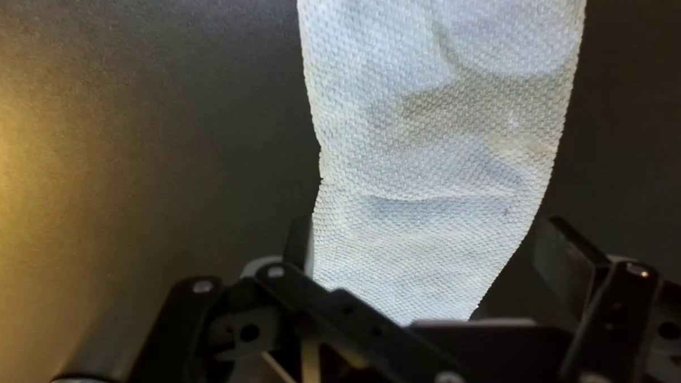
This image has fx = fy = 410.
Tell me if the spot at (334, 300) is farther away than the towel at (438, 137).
no
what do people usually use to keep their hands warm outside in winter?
gloves or mittens
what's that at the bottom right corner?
it's part of the black gripper.
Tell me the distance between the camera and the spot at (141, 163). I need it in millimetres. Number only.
328
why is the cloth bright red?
it's not red, the cloth is white.
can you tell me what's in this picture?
a strip of white textured cloth lies on a dark surface, with the black parts of a gripper showing along the bottom edge.
